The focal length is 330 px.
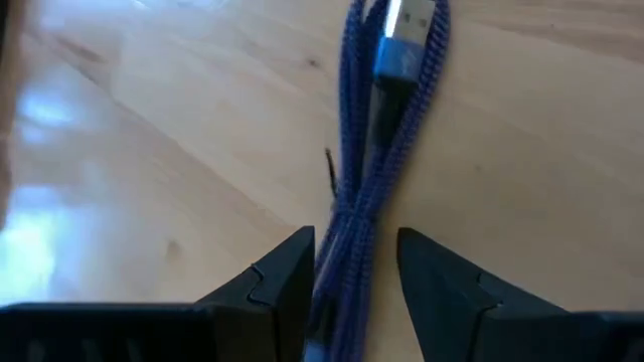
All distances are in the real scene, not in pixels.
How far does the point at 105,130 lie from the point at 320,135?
6.21 inches

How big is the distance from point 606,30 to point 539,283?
70 mm

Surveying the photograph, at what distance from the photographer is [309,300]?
92 mm

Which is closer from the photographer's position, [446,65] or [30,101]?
[446,65]

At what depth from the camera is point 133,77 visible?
188 mm

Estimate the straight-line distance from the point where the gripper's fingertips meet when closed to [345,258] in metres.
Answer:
0.008

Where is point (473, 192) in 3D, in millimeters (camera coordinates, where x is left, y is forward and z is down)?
(-46, 100, 3)

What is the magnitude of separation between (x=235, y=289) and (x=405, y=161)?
0.231 ft

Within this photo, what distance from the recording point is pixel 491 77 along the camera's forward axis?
0.321 ft

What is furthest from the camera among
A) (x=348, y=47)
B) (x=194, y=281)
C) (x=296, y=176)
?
(x=194, y=281)

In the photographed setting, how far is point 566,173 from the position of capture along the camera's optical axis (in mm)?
89

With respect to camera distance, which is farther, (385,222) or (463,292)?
(385,222)

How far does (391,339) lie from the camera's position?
0.372ft

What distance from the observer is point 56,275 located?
23.9 centimetres

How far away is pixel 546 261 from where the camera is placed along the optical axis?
0.09m

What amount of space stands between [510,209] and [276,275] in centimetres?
7.1

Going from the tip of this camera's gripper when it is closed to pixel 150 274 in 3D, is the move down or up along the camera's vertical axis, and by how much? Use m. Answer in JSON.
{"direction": "down", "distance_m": 0.031}

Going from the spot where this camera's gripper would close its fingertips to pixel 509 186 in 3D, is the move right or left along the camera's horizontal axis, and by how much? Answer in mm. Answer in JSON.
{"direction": "right", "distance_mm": 44}

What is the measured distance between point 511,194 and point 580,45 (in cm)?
4.4

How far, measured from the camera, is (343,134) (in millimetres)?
114

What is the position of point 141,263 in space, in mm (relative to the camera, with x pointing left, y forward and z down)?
(106, 186, 46)

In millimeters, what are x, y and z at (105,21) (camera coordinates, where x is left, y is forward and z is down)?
(139, 203, -103)

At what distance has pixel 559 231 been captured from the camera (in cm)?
9.0

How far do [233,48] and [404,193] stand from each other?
0.336 ft

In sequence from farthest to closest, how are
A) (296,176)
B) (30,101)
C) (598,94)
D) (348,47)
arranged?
(30,101) → (296,176) → (348,47) → (598,94)

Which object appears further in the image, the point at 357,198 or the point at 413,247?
the point at 357,198

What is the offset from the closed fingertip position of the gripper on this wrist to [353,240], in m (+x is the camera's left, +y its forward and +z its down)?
(0.000, 0.001, 0.000)
